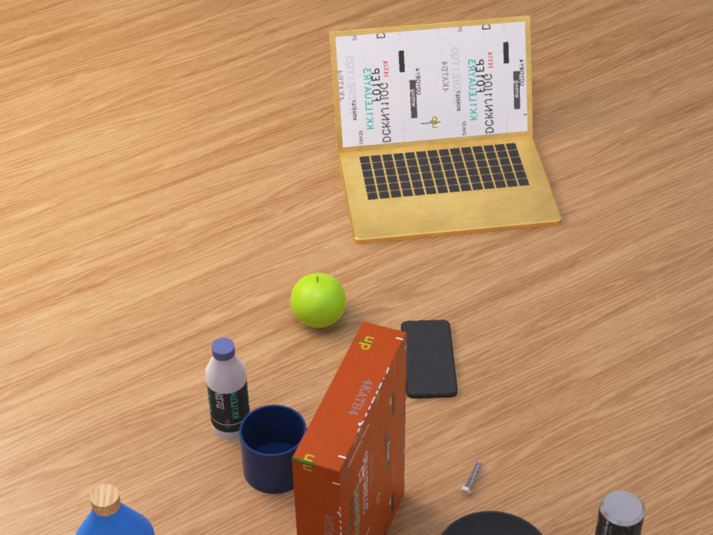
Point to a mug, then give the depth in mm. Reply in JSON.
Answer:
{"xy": [270, 438], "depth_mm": 1937}

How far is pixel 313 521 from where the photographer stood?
63.09 inches

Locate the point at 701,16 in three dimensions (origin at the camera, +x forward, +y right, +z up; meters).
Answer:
(2.702, 0.649, 0.471)

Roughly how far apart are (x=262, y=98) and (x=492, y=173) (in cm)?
45.1

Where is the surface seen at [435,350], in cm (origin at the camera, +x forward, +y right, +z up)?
(206.1, 11.3, -11.9)

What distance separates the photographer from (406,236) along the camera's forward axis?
7.357ft

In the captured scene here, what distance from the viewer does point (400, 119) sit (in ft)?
7.83

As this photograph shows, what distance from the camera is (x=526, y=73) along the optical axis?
2.38 m

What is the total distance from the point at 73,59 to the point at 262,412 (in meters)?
1.00

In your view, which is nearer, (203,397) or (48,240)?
(203,397)

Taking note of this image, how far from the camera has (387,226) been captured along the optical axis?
7.398 feet

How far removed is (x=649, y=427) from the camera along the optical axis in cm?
196.0

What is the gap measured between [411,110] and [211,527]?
848mm

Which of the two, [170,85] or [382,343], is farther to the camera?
[170,85]

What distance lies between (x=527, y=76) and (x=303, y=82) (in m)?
0.42

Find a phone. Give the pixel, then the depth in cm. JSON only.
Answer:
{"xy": [429, 360], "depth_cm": 204.7}

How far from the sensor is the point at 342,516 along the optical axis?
1583 mm

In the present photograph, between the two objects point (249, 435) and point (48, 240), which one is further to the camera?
point (48, 240)

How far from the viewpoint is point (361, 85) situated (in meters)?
2.36
